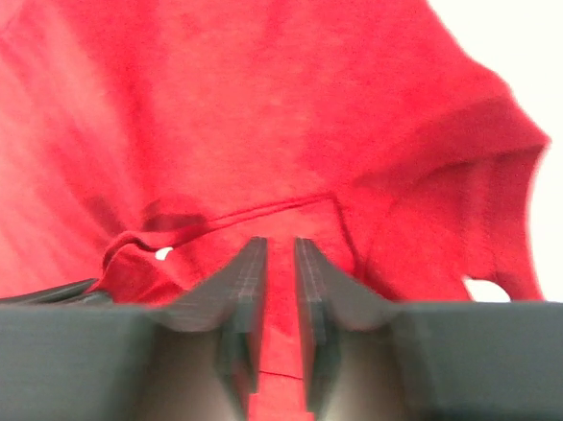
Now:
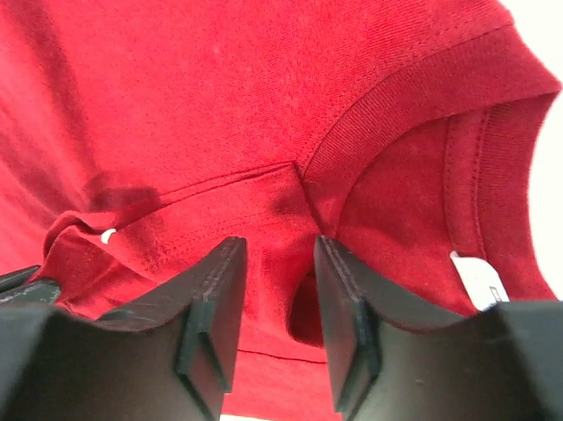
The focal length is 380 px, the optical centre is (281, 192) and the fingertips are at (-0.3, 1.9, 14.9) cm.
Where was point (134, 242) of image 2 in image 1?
[186, 260]
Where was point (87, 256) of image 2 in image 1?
[139, 273]
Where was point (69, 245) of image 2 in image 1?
[124, 262]
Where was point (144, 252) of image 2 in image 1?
[193, 270]
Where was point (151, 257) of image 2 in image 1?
[199, 275]
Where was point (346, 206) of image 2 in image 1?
[377, 233]
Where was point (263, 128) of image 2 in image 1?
[309, 166]
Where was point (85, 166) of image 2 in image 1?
[145, 193]
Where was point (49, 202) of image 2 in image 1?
[104, 224]
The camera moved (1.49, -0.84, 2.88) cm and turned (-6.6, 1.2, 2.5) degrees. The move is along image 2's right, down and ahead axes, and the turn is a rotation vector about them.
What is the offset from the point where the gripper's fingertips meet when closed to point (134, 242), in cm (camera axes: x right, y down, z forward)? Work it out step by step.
In image 1: (186, 260)
Lens distortion: small
Without the rotation = (186, 260) rotated by (6.6, -1.2, -2.5) degrees = (181, 220)
Parallax in x = 181 - 134 = 47 px
Pixels from centre = 181 - 281 = -100 px
Depth = (focal length * move right - pixels from centre * move ahead) / parallax = (380 * 1.49 - (-100) * 2.88) / 47 = (566.2 - (-288)) / 47 = 854.2 / 47 = 18.2 cm
Right of the camera = (x - centre x) * depth / focal length = (134 - 281) * 18.2 / 380 = -7.0 cm
Down from the camera = (y - centre y) * depth / focal length = (242 - 192) * 18.2 / 380 = 2.4 cm
Offset = (right, down, depth) - fingertips = (-7.0, 2.4, 18.2) - (-0.3, 1.9, 14.9) = (-6.7, 0.5, 3.3) cm
Between the fingers? no
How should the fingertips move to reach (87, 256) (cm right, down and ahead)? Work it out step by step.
In image 1: (139, 273)
Lens distortion: small
Without the rotation = (139, 273) rotated by (6.6, -1.2, -2.5) degrees = (135, 235)
Parallax in x = 135 - 87 = 48 px
Pixels from centre = 135 - 281 = -146 px
Depth = (focal length * move right - pixels from centre * move ahead) / parallax = (380 * 1.49 - (-146) * 2.88) / 48 = (566.2 - (-420.48)) / 48 = 986.68 / 48 = 20.6 cm
Right of the camera = (x - centre x) * depth / focal length = (87 - 281) * 20.6 / 380 = -10.5 cm
Down from the camera = (y - centre y) * depth / focal length = (256 - 192) * 20.6 / 380 = 3.5 cm
Offset = (right, down, depth) - fingertips = (-10.5, 3.5, 20.6) - (-0.3, 1.9, 14.9) = (-10.2, 1.6, 5.7) cm
Between the fingers? no
